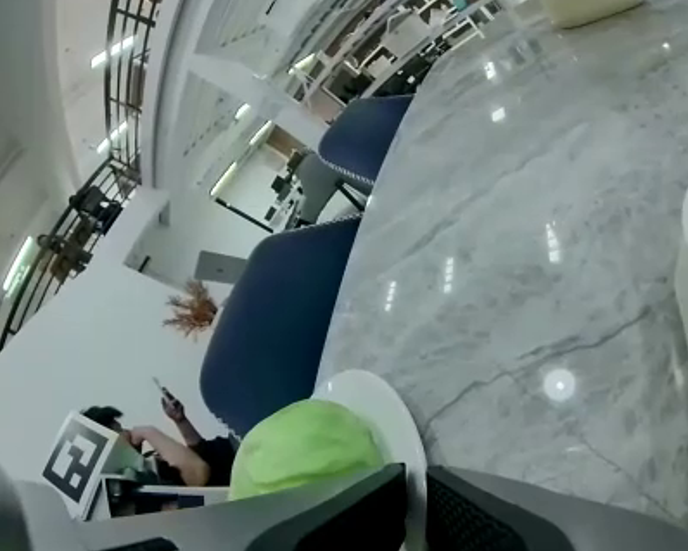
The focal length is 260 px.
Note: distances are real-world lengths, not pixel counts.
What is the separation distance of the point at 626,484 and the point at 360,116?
2.400 feet

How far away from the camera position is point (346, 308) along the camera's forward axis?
0.24 m

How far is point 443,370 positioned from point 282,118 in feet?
10.30

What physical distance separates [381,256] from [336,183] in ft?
4.56

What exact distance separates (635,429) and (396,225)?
228 millimetres

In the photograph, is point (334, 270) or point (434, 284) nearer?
point (434, 284)

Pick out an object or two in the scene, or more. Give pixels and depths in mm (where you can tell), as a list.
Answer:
- plate [386, 422]: 124 mm
- cabbage [308, 444]

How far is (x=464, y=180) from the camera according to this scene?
18.9cm

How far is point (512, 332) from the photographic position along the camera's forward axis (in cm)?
9.2

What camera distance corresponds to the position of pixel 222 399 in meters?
0.29

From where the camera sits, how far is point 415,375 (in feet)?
0.41

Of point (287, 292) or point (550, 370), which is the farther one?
point (287, 292)

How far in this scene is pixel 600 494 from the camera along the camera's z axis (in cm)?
3.6

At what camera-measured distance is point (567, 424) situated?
0.05 meters

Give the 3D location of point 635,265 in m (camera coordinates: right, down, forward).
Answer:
(0.102, -0.011, 0.060)

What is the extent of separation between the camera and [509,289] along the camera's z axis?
0.10m

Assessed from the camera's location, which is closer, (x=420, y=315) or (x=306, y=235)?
(x=420, y=315)

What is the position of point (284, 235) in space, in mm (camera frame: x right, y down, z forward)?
(-96, -65, 443)
